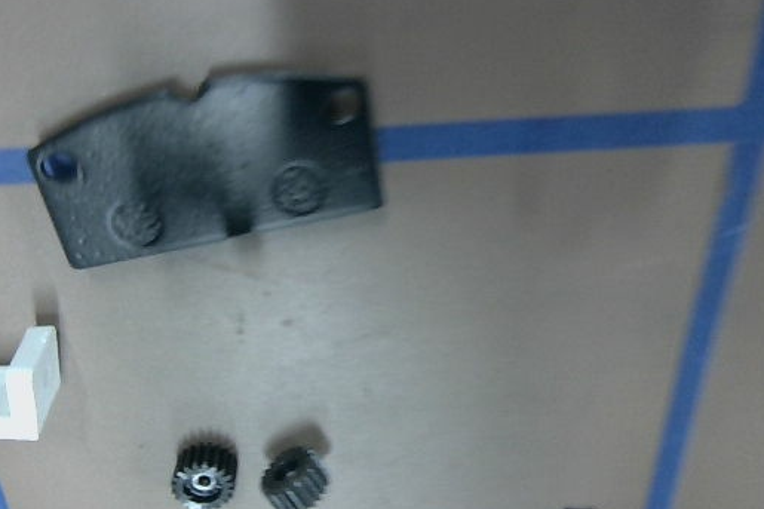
How wide should I open the fingers to get around the small black bearing gear near (295, 477)?
Answer:
2.0 centimeters
